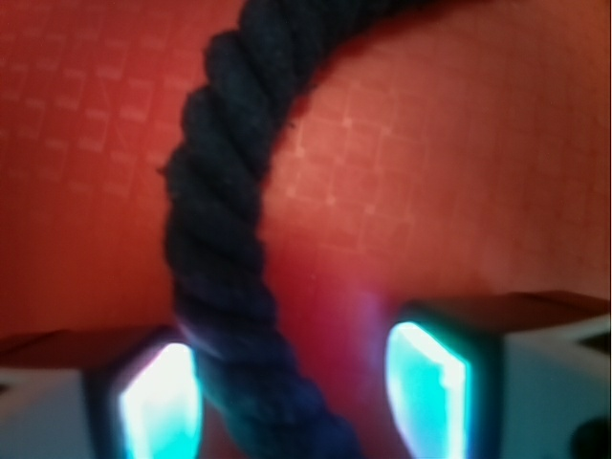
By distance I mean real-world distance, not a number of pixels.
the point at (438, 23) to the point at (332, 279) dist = 2 inches
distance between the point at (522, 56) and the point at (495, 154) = 1 inch
